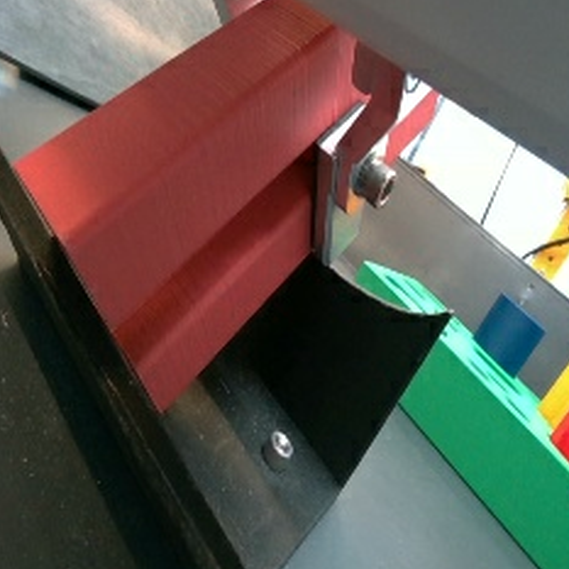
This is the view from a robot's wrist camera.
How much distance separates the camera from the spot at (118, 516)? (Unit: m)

0.097 metres

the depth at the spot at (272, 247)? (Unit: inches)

4.8 inches

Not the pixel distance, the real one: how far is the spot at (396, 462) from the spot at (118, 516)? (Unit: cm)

16.7 centimetres

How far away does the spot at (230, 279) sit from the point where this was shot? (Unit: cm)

11.5 centimetres

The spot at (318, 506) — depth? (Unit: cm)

13.8 centimetres

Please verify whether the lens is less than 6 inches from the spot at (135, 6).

no

